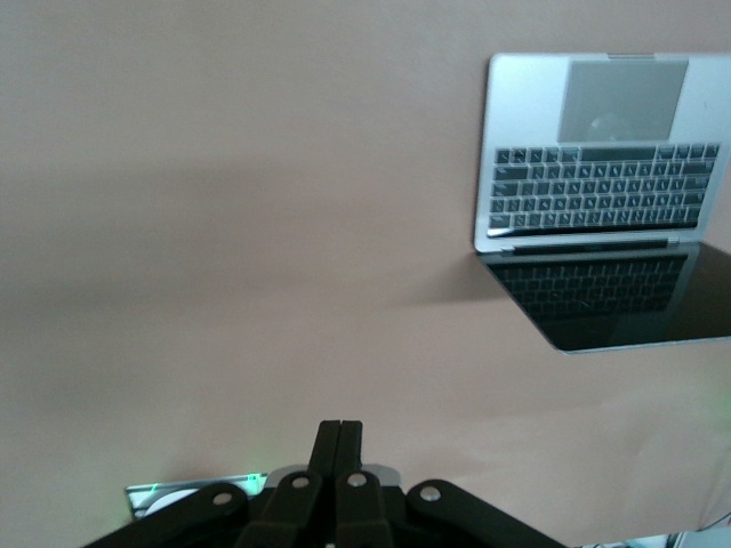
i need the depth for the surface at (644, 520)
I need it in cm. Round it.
79 centimeters

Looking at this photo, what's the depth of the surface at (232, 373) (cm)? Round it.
56 centimeters

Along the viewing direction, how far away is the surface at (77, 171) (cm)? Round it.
44 centimeters

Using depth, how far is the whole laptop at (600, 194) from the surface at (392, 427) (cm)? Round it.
41 centimeters

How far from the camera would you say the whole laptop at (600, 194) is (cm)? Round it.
52 centimeters

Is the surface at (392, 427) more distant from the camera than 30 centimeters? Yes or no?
yes

